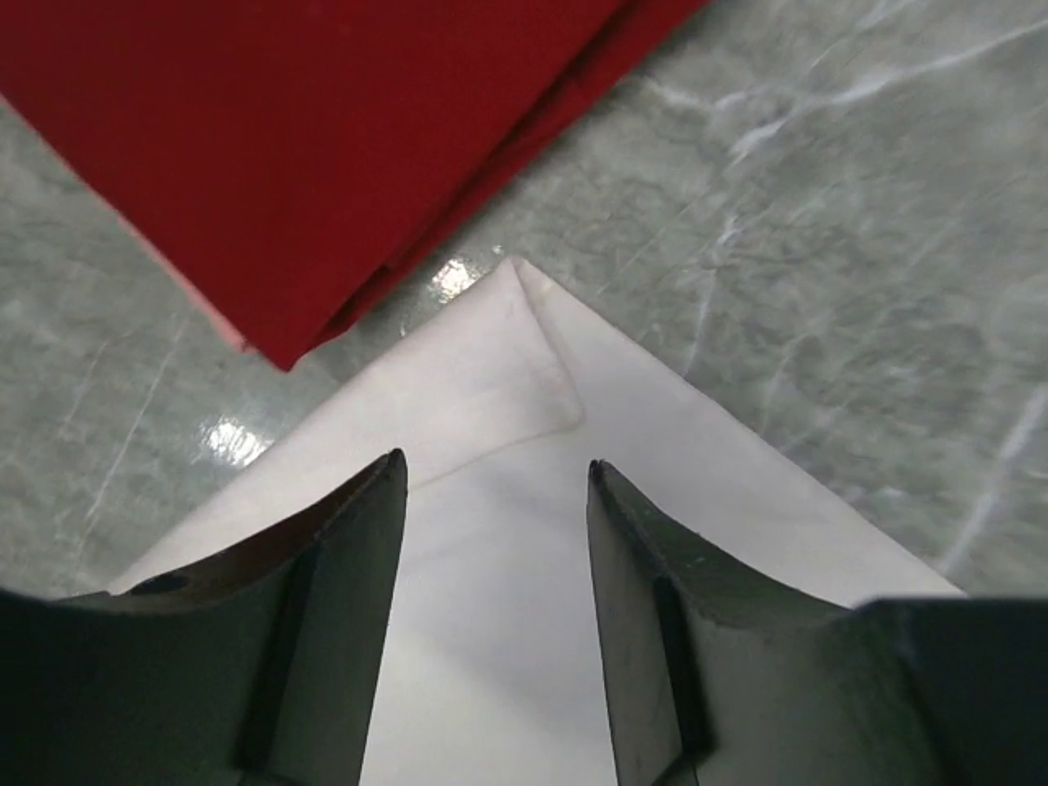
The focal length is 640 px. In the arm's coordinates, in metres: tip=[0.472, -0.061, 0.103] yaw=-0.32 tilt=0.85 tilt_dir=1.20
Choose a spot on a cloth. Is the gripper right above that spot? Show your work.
Cloth: at (292, 146)
Going straight down, the gripper lands at: (492, 439)
Offset right in the image ≈ -0.057 m
Offset up in the image ≈ 0.085 m
Image right, in the arm's axes = (cos(yaw), sin(yaw)) = (cos(-0.32), sin(-0.32)) = (0.949, -0.315)
Image up, in the arm's axes = (-sin(yaw), cos(yaw)) = (0.315, 0.949)
Move = offset right × image right + offset up × image up = -0.057 × (0.949, -0.315) + 0.085 × (0.315, 0.949) = (-0.027, 0.099) m
Goal = tip + move = (0.472, -0.061) + (-0.027, 0.099) = (0.445, 0.038) m
Distance to move = √((-0.027)² + 0.099²) = 0.103 m
Lined up (within 0.02 m)? 0.103 ≥ 0.02, so no
